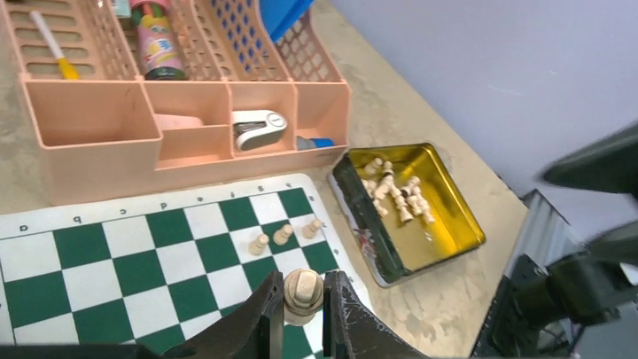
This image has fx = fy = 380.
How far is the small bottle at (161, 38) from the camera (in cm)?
39.1
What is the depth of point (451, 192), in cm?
55.8
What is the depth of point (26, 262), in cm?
29.9
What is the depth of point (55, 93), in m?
0.30
